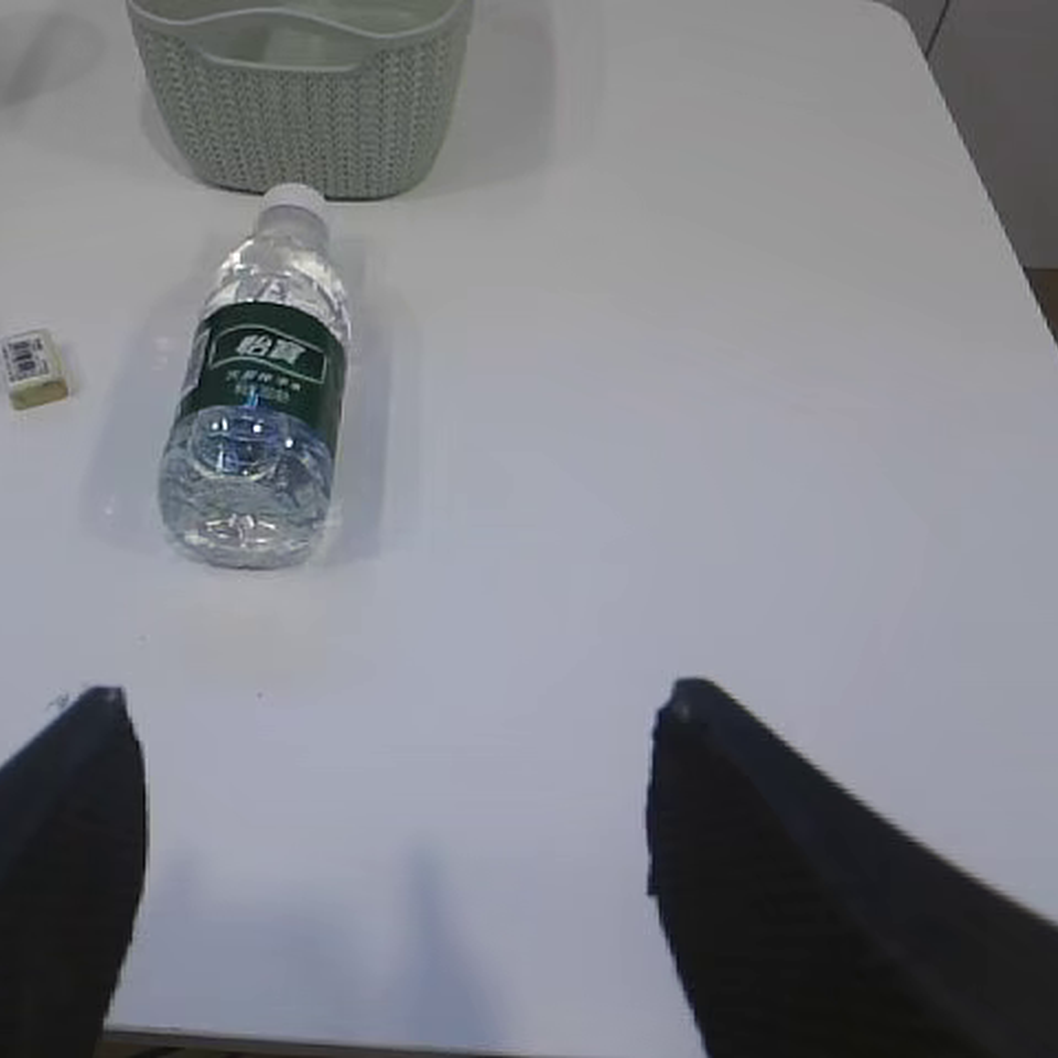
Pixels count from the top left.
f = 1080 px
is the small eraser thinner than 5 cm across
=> yes
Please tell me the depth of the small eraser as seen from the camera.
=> The depth of the small eraser is 44.2 cm.
